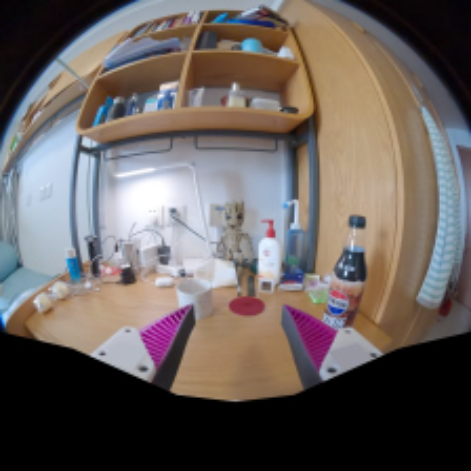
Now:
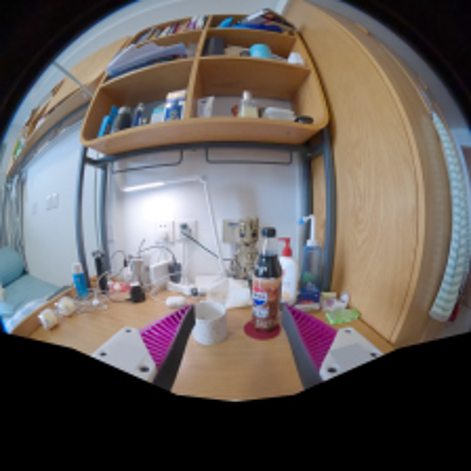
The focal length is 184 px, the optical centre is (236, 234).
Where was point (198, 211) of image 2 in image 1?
[187, 196]
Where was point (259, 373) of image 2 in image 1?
[243, 345]
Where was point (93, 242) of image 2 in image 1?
[86, 228]
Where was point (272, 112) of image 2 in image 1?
[259, 102]
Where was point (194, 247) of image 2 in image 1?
[182, 230]
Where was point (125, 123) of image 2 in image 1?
[118, 112]
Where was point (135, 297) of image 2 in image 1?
[126, 278]
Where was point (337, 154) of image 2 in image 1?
[321, 142]
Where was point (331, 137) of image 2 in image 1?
[316, 127]
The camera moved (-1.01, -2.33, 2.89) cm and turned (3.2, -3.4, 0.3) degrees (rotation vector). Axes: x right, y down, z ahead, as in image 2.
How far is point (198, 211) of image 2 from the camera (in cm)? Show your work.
Same point in image 1: (187, 196)
Lens distortion: small
Without the rotation = (187, 196) rotated by (-3.2, 3.4, -0.3) degrees = (199, 207)
Parallax in y = 207 - 211 = -4 px, too small to triangulate
Depth ≈ 70.9 cm
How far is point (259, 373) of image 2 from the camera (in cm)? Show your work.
Same point in image 1: (243, 345)
Lens distortion: too large to triangulate
Depth ≈ 25.4 cm
